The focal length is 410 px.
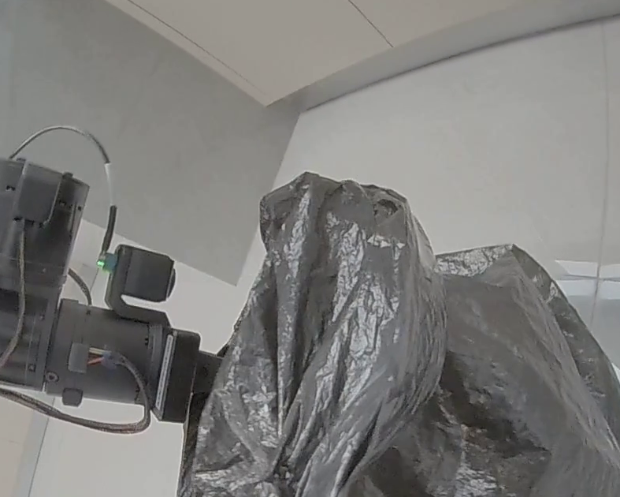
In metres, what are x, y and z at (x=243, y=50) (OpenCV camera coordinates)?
(-0.142, -0.441, 0.871)

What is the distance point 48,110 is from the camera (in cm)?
70.9

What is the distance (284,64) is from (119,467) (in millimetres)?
1238

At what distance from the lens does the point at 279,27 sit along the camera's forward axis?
779 mm

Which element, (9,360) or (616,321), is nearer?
(9,360)

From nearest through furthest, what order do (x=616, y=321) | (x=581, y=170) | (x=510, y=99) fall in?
(x=616, y=321) < (x=581, y=170) < (x=510, y=99)

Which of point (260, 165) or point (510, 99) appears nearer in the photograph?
point (510, 99)

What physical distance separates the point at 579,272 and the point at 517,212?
13.1 cm

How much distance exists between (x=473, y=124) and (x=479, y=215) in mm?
186

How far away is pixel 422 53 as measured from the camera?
807 millimetres

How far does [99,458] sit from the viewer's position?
1225 mm

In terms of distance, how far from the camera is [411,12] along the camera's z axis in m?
0.658

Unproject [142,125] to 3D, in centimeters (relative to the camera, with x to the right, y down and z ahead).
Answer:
(-36.0, -27.6, 84.3)

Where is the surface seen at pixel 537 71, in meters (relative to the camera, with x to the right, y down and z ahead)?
(0.382, -0.306, 0.628)

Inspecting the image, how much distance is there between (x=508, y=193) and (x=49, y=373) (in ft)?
1.984

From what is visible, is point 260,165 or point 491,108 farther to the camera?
point 260,165

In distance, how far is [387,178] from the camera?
0.782 metres

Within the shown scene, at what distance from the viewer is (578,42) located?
0.586 m

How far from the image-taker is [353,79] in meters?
0.952

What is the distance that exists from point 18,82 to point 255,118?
0.564 meters

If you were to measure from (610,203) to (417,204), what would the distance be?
0.310 m

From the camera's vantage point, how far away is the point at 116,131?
0.805 meters

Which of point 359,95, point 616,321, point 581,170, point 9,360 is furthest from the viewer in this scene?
point 359,95
